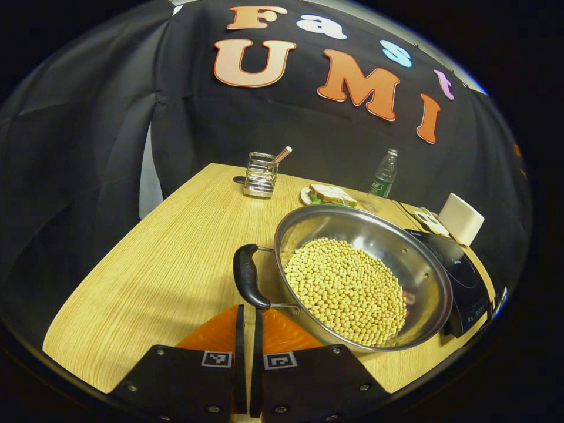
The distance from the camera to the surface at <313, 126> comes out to 656 mm.
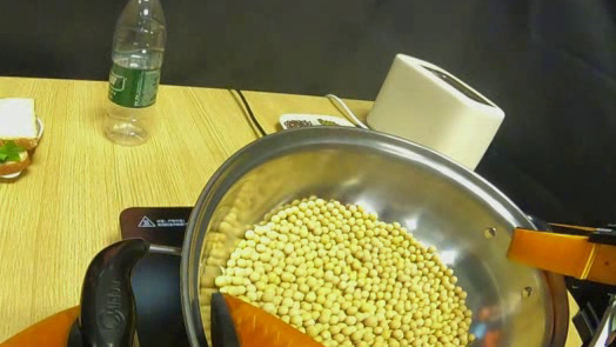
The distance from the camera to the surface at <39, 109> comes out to 406 mm.
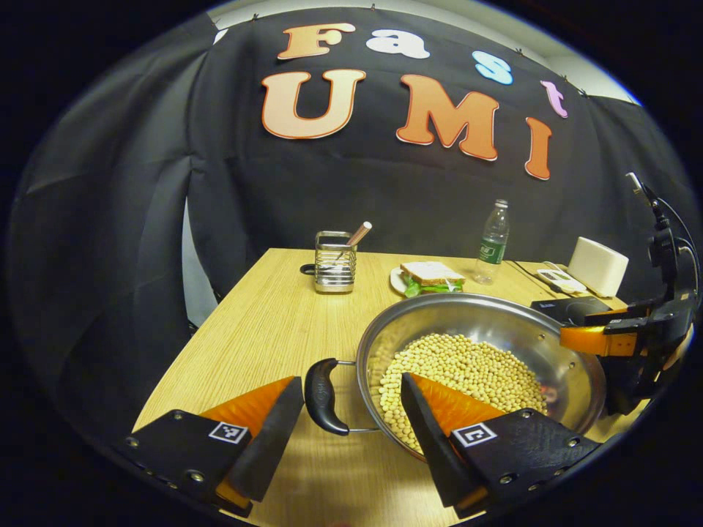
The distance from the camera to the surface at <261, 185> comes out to 659 mm.
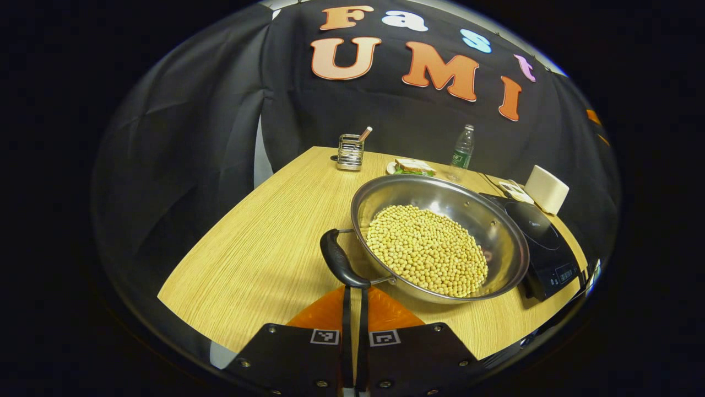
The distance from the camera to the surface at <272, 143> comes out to 717 mm.
